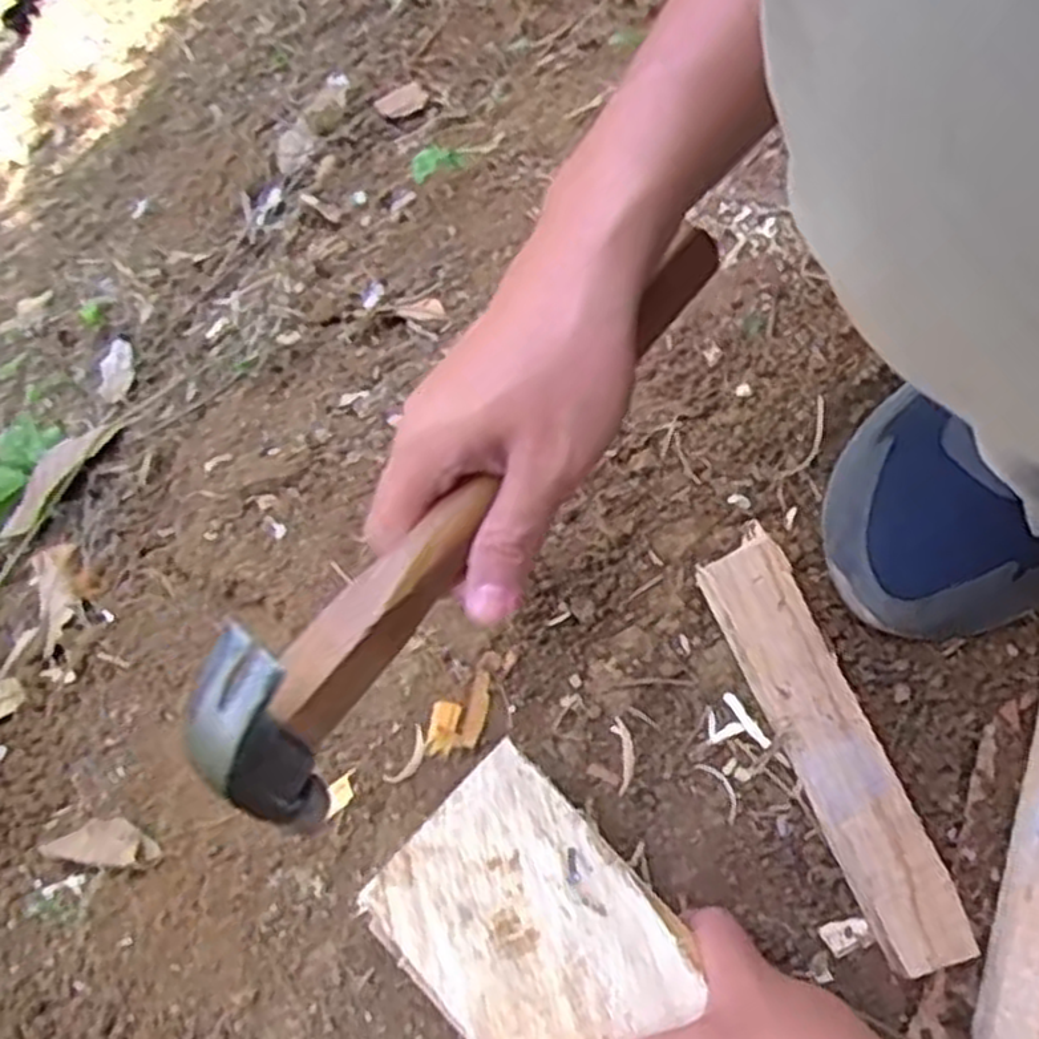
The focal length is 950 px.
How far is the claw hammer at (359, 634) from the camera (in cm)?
35.3
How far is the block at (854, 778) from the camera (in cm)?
42.7
